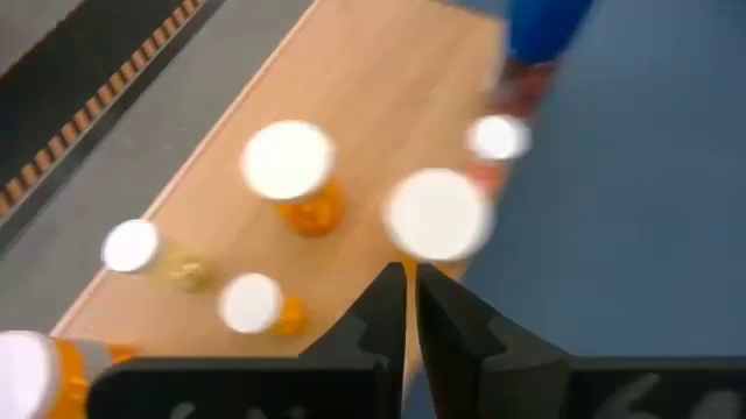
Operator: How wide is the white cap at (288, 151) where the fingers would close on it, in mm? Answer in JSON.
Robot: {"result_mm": 46}
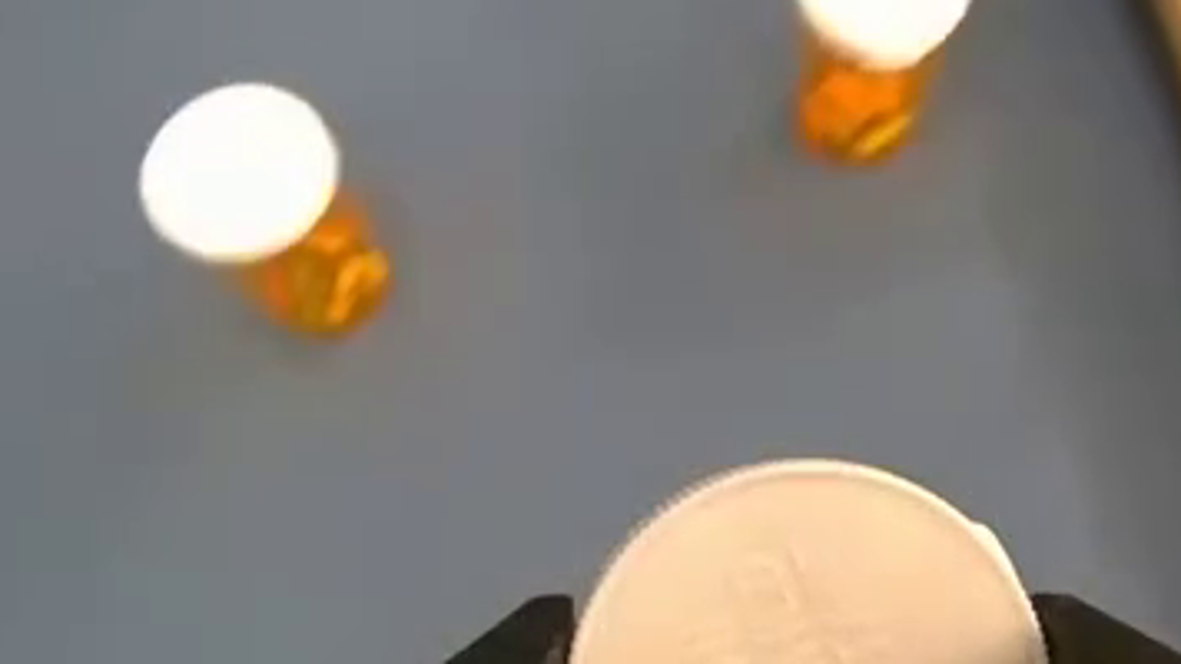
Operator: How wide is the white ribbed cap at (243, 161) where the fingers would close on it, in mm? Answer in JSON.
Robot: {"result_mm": 47}
